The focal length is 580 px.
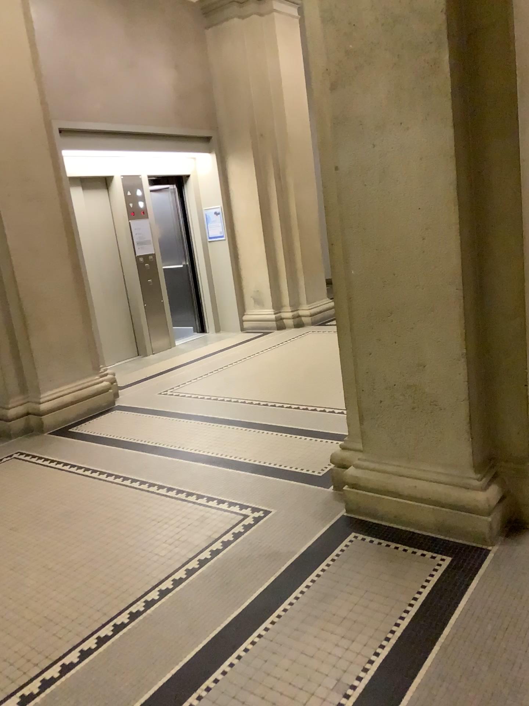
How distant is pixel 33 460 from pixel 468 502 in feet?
9.99

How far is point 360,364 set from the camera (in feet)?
9.04

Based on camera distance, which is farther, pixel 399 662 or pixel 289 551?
pixel 289 551

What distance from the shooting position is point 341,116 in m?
2.50

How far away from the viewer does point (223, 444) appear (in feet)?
13.1

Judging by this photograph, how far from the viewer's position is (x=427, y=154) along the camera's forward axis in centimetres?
230

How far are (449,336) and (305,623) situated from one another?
1.26 meters

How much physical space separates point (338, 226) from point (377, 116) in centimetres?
49

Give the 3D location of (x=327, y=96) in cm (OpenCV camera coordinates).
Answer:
(28, -109, 257)

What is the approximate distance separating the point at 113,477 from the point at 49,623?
1.43 metres

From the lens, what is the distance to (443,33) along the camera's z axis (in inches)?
86.1

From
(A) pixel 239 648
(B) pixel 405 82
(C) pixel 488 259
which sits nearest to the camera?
(A) pixel 239 648

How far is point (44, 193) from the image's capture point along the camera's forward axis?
4.86 m

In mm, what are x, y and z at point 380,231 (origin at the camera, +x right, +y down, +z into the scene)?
(502, -487, 2510)

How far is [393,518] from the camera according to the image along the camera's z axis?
2.69m

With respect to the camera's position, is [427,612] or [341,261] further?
[341,261]

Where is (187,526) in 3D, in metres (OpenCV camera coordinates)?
(-0.38, 0.91, 2.94)

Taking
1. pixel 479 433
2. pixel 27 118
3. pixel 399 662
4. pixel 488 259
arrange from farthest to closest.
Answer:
pixel 27 118, pixel 479 433, pixel 488 259, pixel 399 662

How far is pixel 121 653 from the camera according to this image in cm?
207

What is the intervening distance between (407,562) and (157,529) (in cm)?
125

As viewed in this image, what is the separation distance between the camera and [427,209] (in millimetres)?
2355

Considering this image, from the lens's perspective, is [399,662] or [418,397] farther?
[418,397]

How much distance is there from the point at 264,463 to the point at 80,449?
58.9 inches
